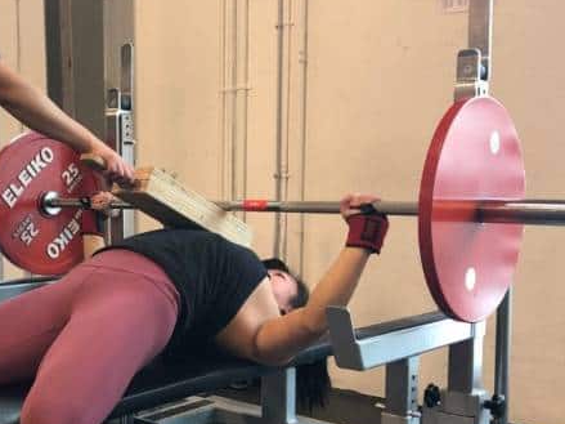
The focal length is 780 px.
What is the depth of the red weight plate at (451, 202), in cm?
136.1
